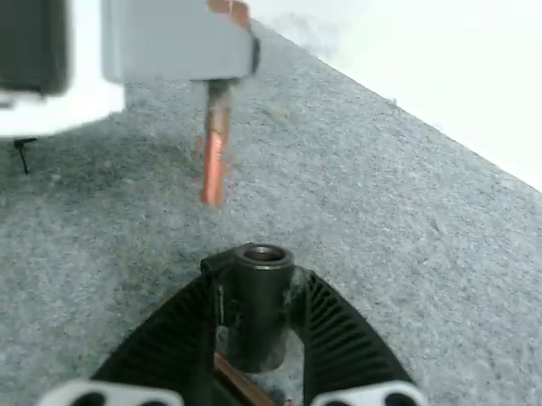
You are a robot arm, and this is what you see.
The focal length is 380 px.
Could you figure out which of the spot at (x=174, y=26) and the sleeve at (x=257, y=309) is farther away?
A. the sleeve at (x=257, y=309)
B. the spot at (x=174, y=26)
A
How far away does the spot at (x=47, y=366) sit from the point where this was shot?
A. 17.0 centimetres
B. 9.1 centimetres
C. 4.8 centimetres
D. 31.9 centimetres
A
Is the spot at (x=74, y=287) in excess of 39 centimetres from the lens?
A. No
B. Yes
A
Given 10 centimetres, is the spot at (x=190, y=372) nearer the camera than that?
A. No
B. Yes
B
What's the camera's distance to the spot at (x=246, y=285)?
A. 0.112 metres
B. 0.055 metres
A
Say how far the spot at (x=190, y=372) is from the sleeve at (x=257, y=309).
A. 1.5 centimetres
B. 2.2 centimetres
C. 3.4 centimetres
C
